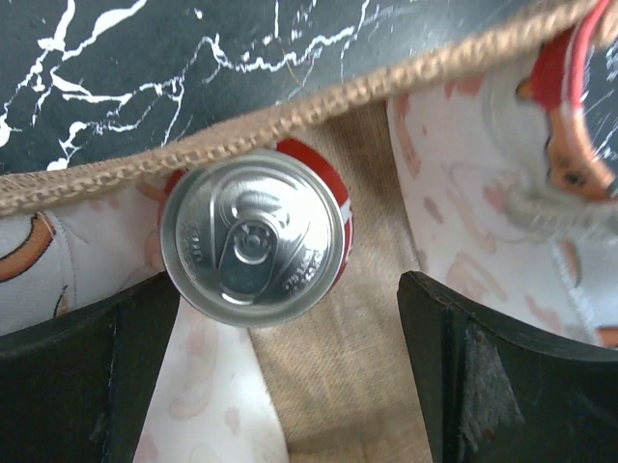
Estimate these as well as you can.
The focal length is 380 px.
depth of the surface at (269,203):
4.4 inches.
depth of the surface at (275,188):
4.4 inches.
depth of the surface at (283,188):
4.4 inches.
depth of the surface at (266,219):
4.4 inches.
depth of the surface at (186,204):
4.4 inches.
